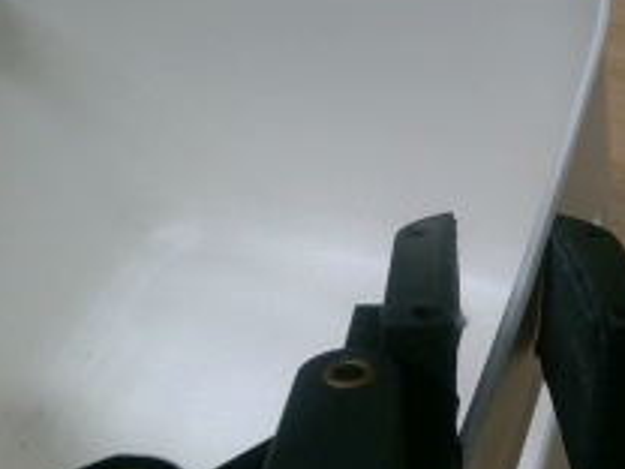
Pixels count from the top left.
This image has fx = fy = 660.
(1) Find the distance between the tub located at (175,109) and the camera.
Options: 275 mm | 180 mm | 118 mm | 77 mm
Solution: 275 mm
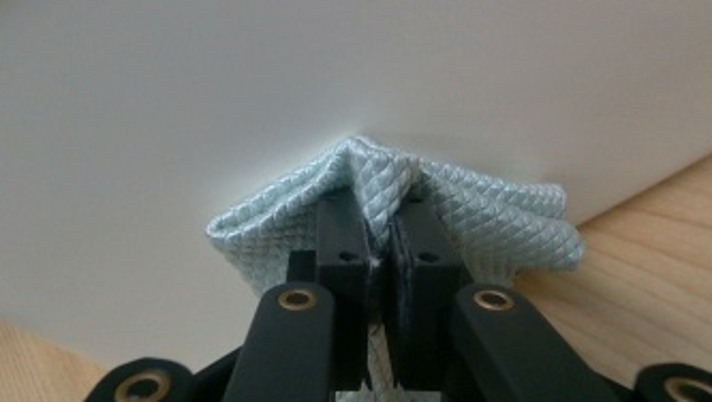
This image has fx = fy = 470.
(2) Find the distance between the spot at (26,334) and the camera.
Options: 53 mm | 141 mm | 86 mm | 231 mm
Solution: 231 mm
